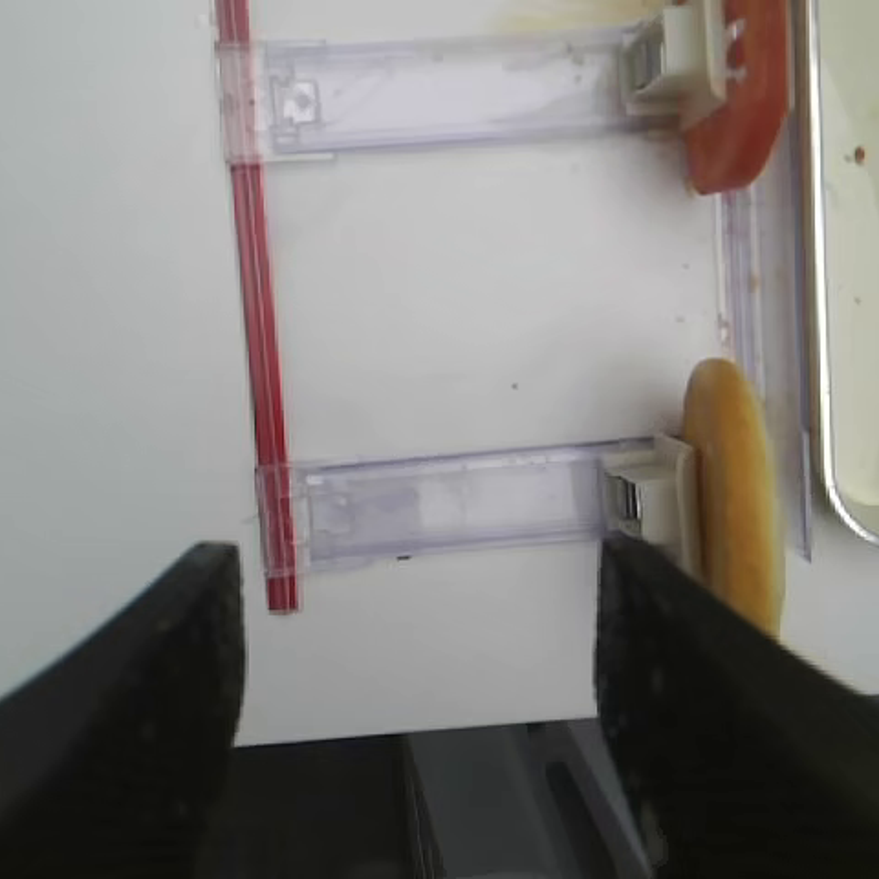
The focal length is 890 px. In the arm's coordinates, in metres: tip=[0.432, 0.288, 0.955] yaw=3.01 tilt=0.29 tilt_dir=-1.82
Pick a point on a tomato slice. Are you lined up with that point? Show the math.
Tomato slice: at (729, 145)
Going straight down, the gripper lands at: (394, 431)
Error right in the image ≈ 0.097 m
Error up in the image ≈ 0.089 m
Image right, in the arm's axes = (cos(yaw), sin(yaw)) = (cos(3.01), sin(3.01)) = (-0.991, 0.131)
Image up, in the arm's axes = (-sin(yaw), cos(yaw)) = (-0.131, -0.991)
Move = error right × image right + error up × image up = 0.097 × (-0.991, 0.131) + 0.089 × (-0.131, -0.991) = (-0.108, -0.075) m
Target = tip + move = (0.432, 0.288) + (-0.108, -0.075) = (0.324, 0.213) m
Length of the move = √((-0.108)² + (-0.075)²) = 0.131 m
Lined up (within 0.02 m)? 0.131 ≥ 0.02, so no
